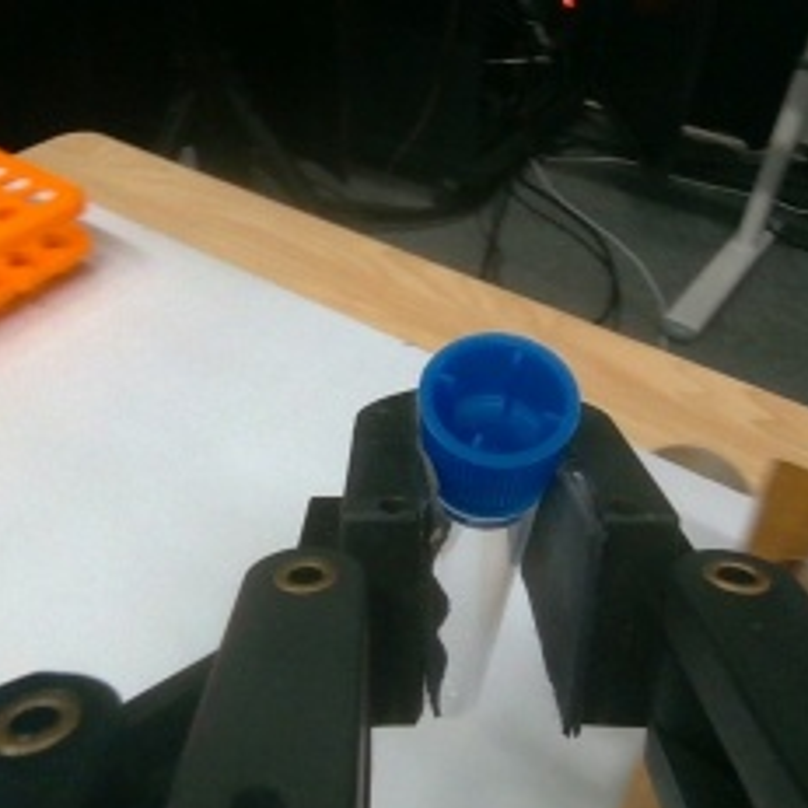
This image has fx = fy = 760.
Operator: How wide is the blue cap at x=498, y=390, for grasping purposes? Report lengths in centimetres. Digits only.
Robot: 1.7
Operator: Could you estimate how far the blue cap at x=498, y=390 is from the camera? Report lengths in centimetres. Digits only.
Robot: 9.0
